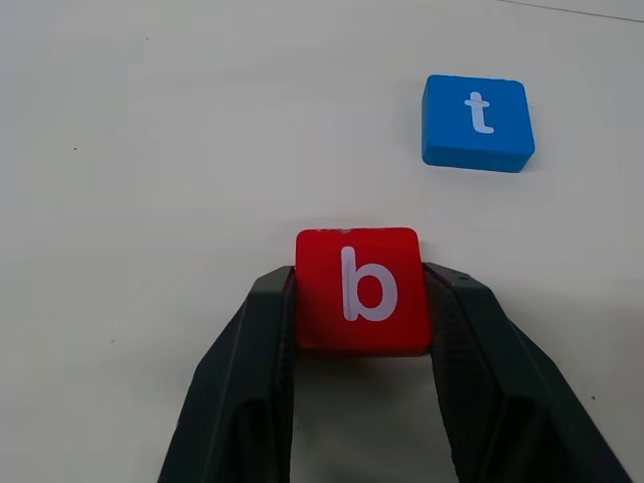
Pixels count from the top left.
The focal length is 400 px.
far object the surface at 340,278 vs the surface at 431,125 ... the surface at 431,125
lens-to-surface at 439,191 distance ... 114mm
the surface at 239,366 z distance from camera ... 62mm
the surface at 330,309 depth value ... 88mm
line length the surface at 433,88 to the surface at 431,125 ... 15mm
camera distance difference the surface at 433,88 vs the surface at 450,272 ... 33mm
